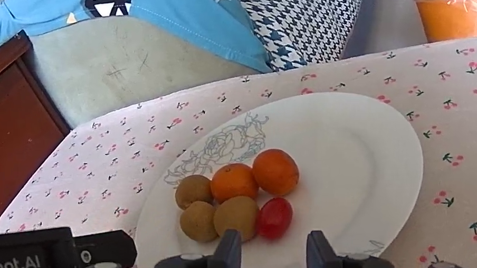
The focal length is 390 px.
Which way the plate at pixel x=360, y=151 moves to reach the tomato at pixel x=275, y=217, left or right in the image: left.
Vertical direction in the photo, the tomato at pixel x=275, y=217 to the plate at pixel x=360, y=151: up.
